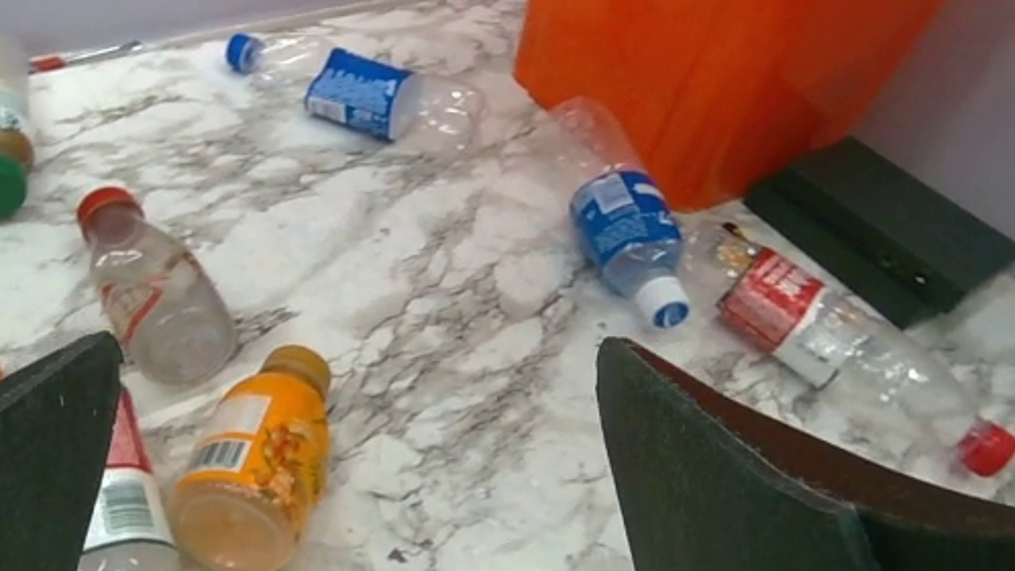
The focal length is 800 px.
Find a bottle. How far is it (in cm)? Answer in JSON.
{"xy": [168, 315], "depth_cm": 42.3}
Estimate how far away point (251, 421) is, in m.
0.38
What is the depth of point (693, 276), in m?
0.60
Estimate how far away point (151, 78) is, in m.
0.68
